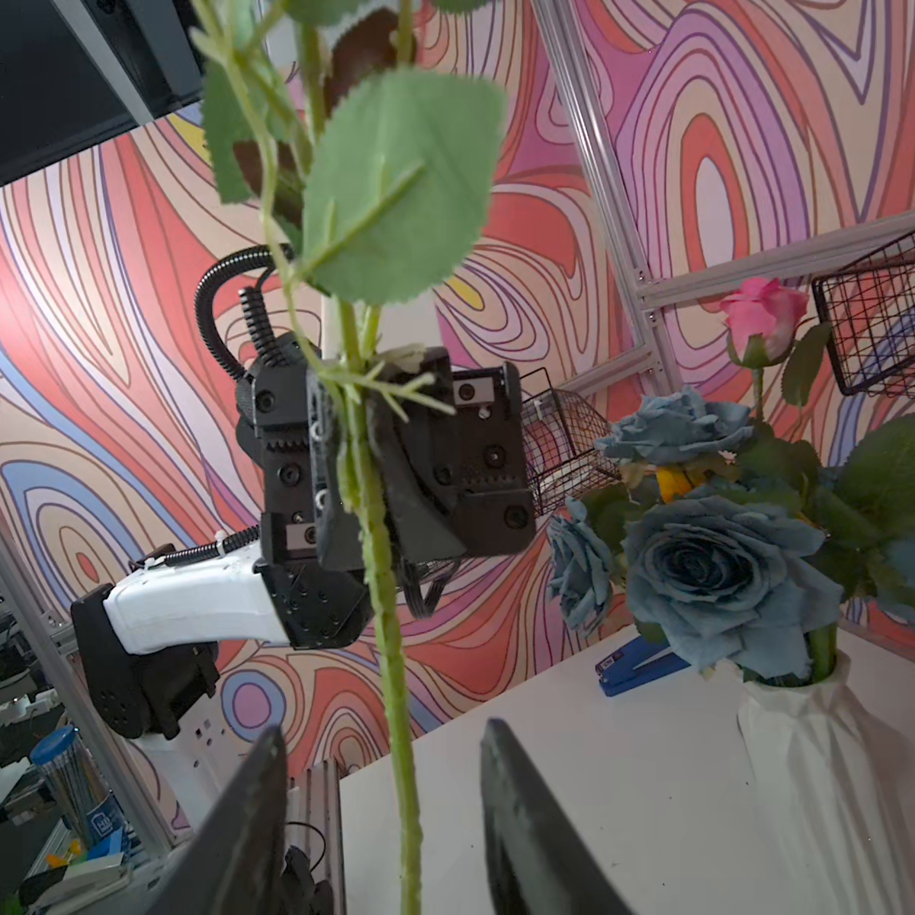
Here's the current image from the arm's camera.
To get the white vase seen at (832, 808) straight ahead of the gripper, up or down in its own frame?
down
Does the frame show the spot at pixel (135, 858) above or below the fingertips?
below
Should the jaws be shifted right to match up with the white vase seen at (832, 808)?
yes
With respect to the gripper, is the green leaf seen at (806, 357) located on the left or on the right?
right
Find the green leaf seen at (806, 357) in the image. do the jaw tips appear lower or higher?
lower
